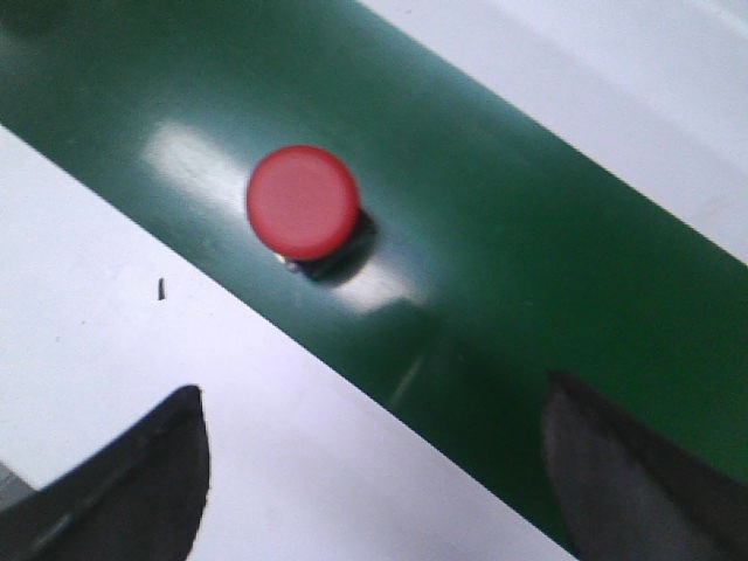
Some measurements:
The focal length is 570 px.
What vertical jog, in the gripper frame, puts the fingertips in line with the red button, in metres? up 0.027
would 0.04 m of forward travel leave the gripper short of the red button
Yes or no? yes
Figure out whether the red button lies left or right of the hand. left
